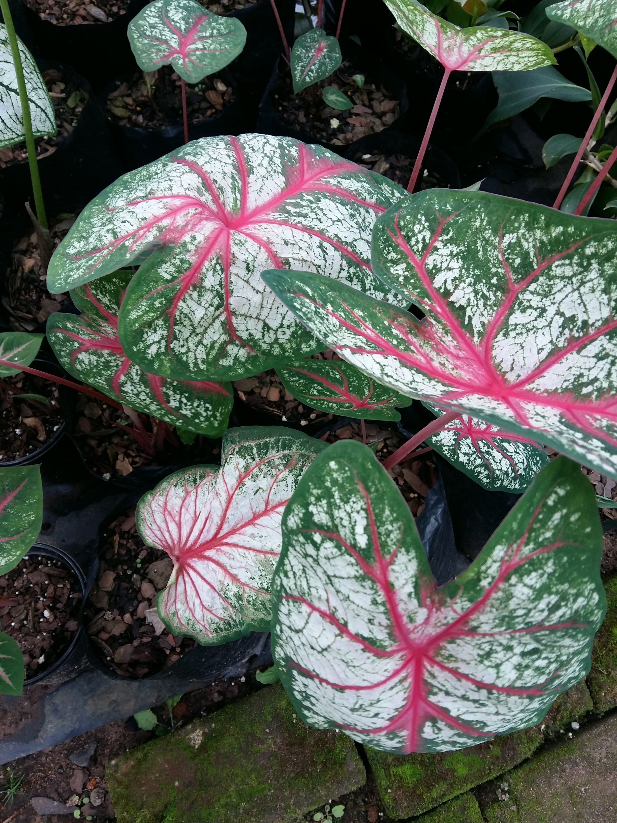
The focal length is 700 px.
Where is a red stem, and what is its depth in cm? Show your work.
Pixel: (429, 131)
Opposite edges: (409, 192), (448, 68)
Size in the image = √((448 − 409)² + (192 − 68)²) = 130 px
Real size ≈ 9.0 cm
Distance = focal length × real size ÷ size in the image = 700 × 9.0 ÷ 130 = 48.5 cm
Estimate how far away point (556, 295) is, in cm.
30.1
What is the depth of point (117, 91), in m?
0.674
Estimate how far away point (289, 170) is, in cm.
38.4
